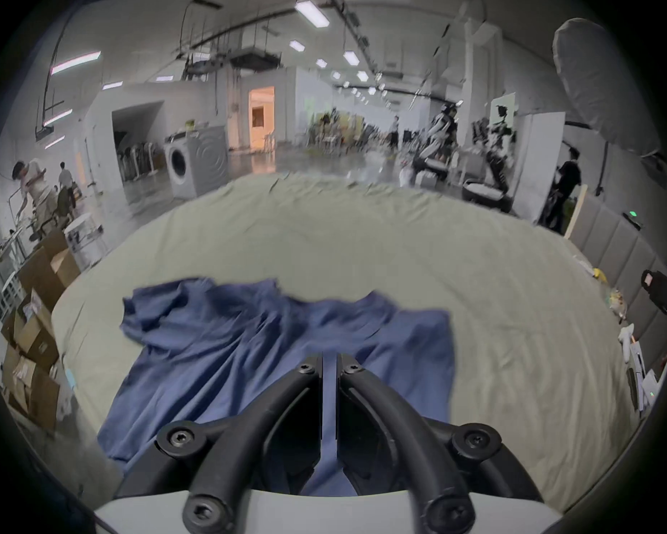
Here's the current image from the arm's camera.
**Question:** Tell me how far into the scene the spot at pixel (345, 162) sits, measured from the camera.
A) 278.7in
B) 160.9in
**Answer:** B)

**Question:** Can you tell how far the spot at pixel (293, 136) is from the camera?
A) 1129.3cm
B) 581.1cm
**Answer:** B)

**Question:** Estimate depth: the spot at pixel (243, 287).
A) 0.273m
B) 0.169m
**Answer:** A)

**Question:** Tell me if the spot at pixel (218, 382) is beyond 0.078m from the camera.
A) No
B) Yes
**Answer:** B)

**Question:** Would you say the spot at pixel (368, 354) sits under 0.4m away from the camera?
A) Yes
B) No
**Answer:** A)

